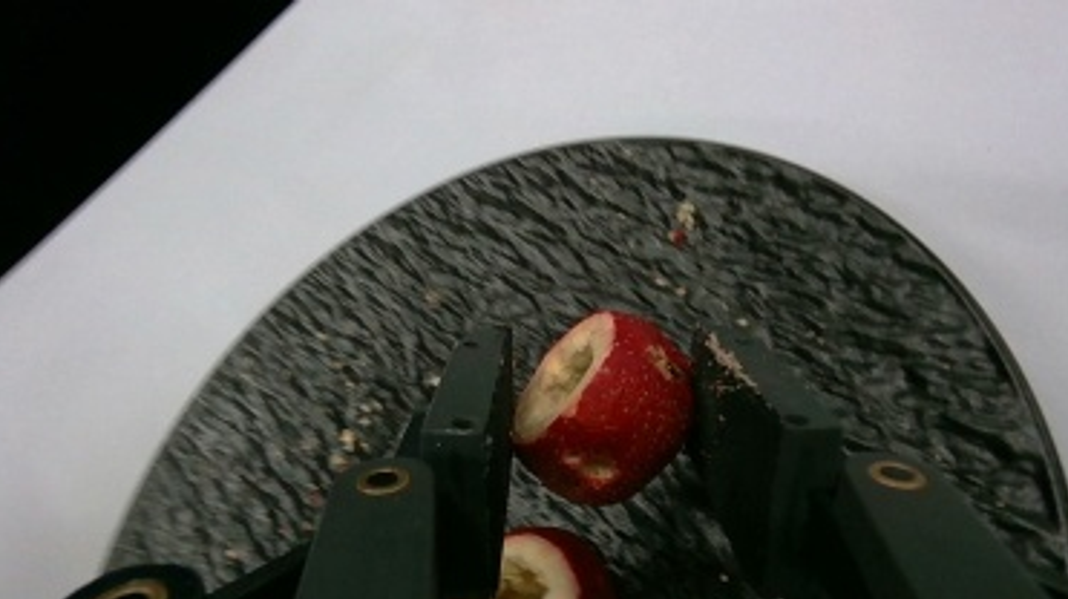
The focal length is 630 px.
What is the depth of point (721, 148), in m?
0.156
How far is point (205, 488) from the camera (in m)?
0.173
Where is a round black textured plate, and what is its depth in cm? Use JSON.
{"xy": [534, 243], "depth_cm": 17.8}
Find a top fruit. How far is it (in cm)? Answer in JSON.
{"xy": [605, 398], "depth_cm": 9.2}
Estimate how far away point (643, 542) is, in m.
0.125
